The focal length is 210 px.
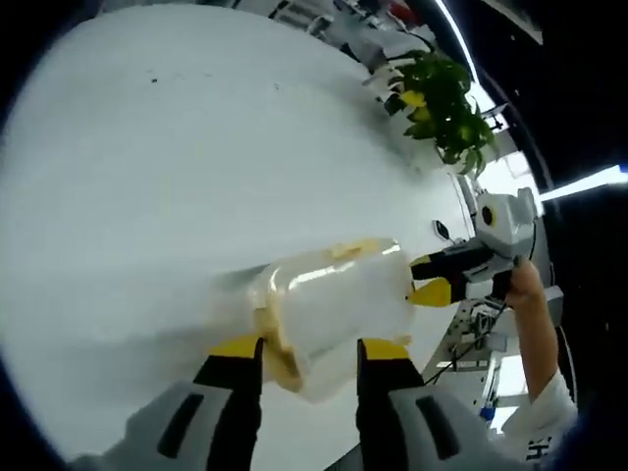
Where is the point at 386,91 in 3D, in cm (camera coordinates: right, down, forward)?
(27.9, -56.5, 57.7)

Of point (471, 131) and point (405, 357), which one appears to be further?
point (471, 131)

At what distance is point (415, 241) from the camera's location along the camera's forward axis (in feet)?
1.404

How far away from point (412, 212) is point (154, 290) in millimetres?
515

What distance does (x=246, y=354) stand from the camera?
8.7 centimetres

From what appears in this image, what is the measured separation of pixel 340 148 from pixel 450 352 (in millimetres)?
3691

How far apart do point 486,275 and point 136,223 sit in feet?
1.100

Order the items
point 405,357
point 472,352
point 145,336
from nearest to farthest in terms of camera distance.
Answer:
point 405,357, point 145,336, point 472,352

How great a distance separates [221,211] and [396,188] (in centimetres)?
39.2

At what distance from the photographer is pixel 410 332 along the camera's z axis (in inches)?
13.16

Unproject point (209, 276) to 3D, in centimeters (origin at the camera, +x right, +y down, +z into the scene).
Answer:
(-9.0, 2.8, 16.7)

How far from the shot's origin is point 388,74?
469 mm

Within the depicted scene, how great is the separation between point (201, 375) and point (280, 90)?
395 millimetres

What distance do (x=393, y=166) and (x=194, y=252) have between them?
19.04 inches

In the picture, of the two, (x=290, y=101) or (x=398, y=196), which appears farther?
(x=398, y=196)

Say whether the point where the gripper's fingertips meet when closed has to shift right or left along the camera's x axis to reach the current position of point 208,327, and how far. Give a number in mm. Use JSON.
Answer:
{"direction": "left", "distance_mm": 86}

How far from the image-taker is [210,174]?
0.617 ft

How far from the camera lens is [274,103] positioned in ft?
0.889

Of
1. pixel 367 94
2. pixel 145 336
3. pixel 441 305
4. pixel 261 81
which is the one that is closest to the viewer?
pixel 145 336

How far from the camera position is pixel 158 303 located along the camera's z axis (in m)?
0.132

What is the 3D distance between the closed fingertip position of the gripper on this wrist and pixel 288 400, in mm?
127

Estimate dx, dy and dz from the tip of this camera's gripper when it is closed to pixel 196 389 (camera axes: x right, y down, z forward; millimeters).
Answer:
(-39, 2, -72)

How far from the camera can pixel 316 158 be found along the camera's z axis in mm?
292

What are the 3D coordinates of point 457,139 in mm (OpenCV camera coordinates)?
(356, -253, 360)

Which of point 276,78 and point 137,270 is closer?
point 137,270

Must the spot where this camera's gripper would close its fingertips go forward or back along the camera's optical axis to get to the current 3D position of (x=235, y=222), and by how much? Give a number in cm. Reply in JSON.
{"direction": "forward", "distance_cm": 7.0}

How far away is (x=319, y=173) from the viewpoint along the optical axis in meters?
0.287
